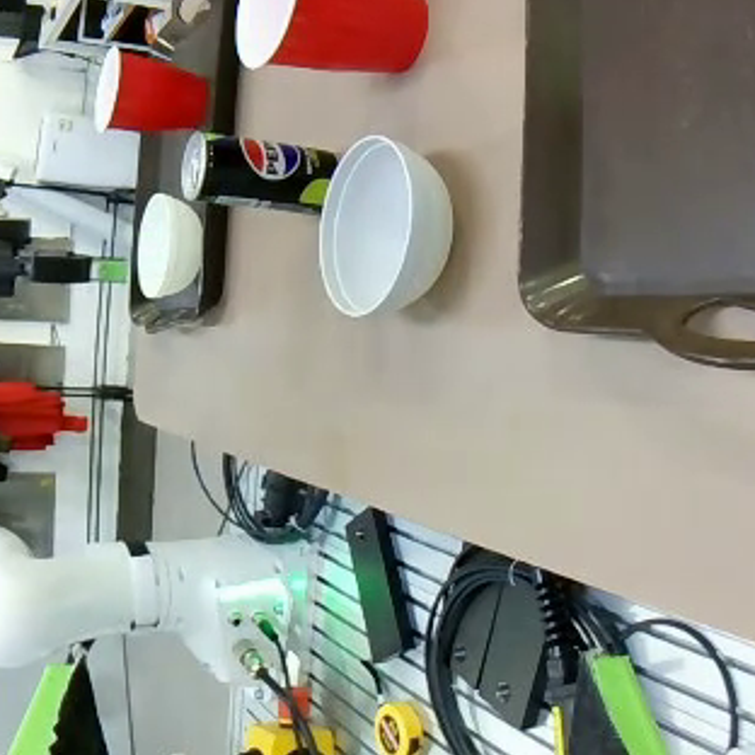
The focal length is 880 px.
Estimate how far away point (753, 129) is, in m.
0.32
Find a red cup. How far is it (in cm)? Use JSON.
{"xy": [315, 10], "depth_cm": 50.7}
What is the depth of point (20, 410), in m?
3.84
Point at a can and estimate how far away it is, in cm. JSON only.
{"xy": [233, 170], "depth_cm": 60.9}
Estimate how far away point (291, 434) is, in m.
0.73
